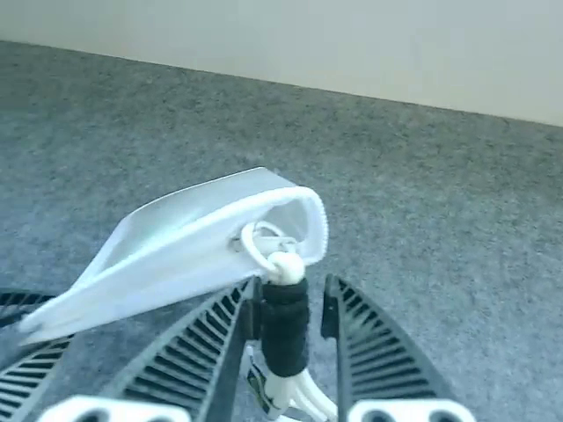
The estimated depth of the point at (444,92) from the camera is 41.4 cm.
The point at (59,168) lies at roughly 36.8 cm from the camera.
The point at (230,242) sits 14.4 cm from the camera.
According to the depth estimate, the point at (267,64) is 44.3 cm from the camera.
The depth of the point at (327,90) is 44.6 cm.
